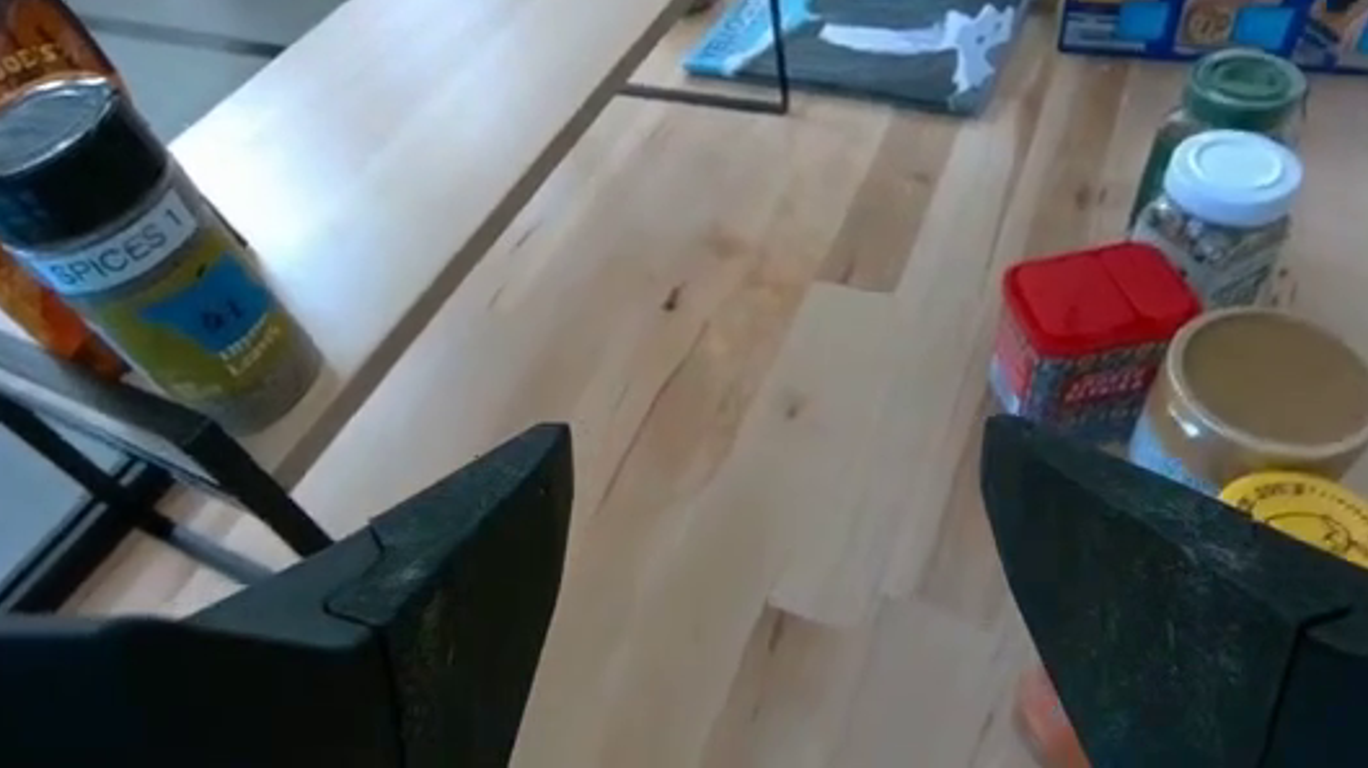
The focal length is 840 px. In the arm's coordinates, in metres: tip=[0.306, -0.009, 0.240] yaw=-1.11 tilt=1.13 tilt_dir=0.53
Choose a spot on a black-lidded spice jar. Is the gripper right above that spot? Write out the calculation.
Black-lidded spice jar: pixel (60, 174)
Where the gripper would land: below the image
Offset right in the image ≈ -0.159 m
Offset up in the image ≈ 0.094 m
Image right, in the arm's axes = (cos(yaw), sin(yaw)) = (cos(-1.11), sin(-1.11)) = (0.445, -0.896)
Image up, in the arm's axes = (-sin(yaw), cos(yaw)) = (0.896, 0.445)
Move = offset right · image right + offset up · image up = -0.159 · (0.445, -0.896) + 0.094 · (0.896, 0.445) = (0.013, 0.184) m
New position = tip + move = (0.306, -0.009) + (0.013, 0.184) = (0.319, 0.175) m
Length of the move = √(0.013² + 0.184²) = 0.184 m
Lined up (within 0.02 m)? 0.184 ≥ 0.02, so no
